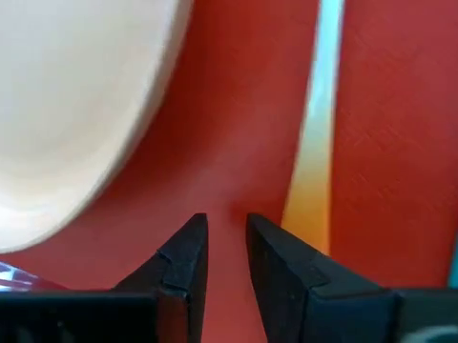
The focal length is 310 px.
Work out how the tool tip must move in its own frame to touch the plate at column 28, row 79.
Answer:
Left: 98 millimetres, then up: 45 millimetres, then forward: 65 millimetres.
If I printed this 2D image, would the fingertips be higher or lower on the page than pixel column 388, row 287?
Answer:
Higher.
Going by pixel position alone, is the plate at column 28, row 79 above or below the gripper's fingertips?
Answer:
Above.
